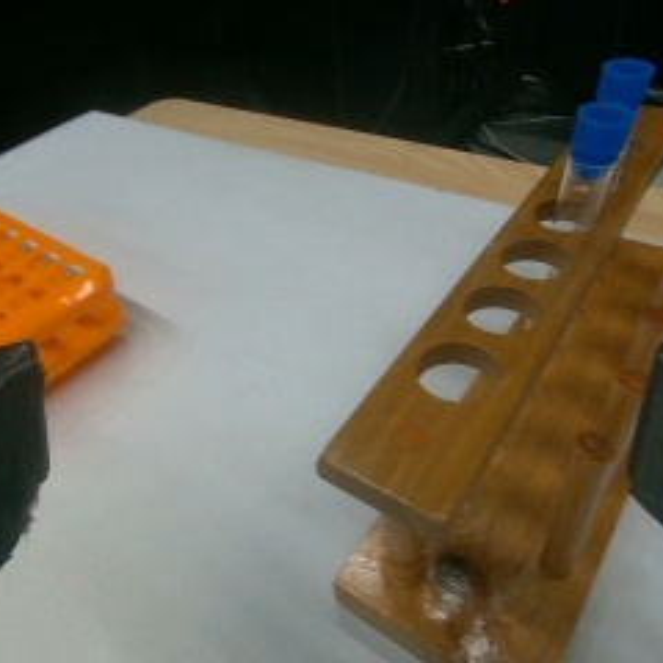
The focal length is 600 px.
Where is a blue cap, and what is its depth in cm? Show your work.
Location: (603, 125)
Edges: (594, 163), (609, 102)
Size in the image = √((609 - 594)² + (163 - 102)²) = 63 px
Physical size ≈ 2.0 cm
Depth = focal length · physical size / size in the image = 600 · 2.0 / 63 = 19.0 cm
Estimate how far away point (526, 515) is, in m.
0.205
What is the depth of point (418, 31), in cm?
142.3
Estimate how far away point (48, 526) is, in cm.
24.8
